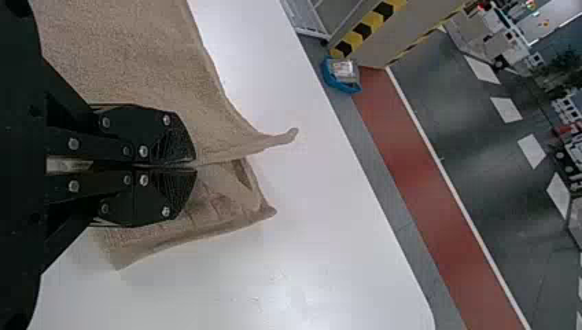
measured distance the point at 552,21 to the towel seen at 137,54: 12.546m
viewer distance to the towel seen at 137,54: 0.298m
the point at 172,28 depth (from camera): 0.336m
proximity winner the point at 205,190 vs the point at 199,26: the point at 205,190
